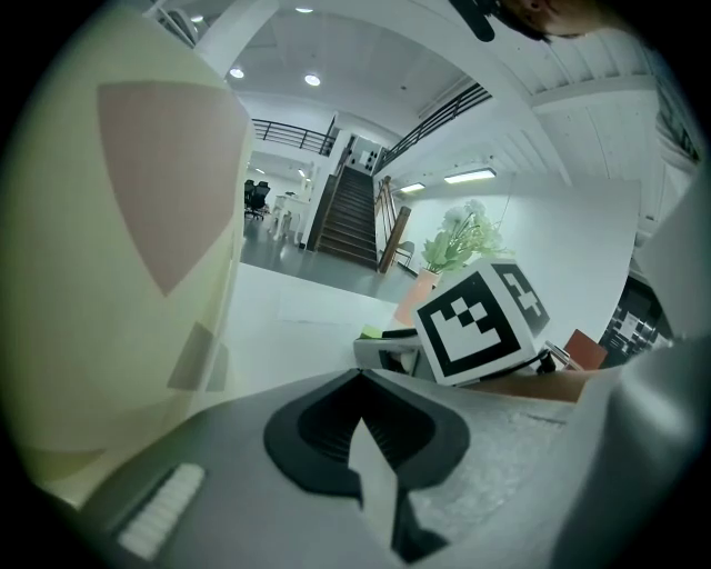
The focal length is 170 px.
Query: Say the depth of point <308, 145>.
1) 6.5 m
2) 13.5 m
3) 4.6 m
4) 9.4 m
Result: 3)
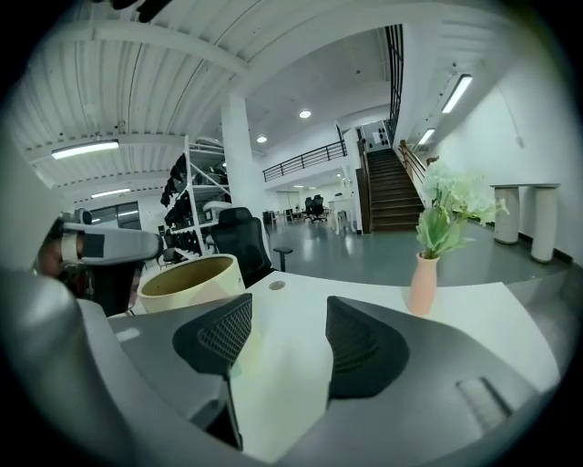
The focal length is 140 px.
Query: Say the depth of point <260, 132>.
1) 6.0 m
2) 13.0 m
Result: 1)
